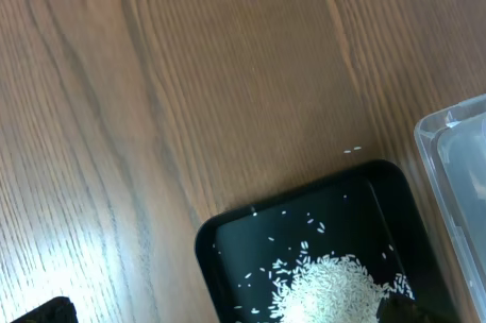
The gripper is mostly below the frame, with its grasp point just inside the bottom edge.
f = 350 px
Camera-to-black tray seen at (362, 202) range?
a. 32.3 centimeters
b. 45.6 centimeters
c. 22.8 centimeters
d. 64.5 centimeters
a.
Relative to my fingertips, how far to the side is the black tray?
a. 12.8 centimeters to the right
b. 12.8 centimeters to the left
a.
